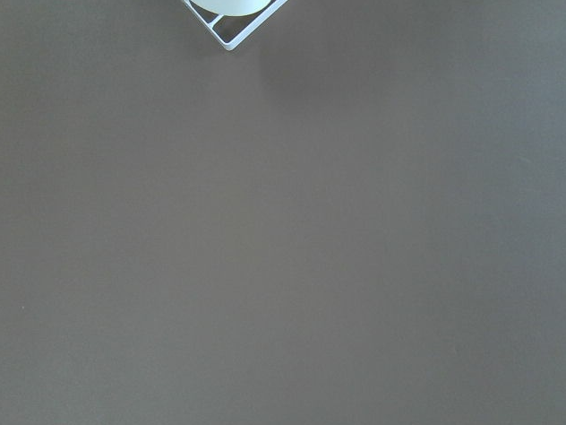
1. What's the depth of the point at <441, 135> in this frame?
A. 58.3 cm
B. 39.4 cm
B.
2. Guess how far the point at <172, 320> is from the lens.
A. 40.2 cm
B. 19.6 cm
A.
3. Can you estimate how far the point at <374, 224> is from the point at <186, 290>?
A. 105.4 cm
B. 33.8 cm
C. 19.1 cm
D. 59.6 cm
C.
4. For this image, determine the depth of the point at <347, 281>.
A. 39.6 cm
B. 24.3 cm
A.
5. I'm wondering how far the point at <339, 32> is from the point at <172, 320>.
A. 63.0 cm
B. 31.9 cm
B.
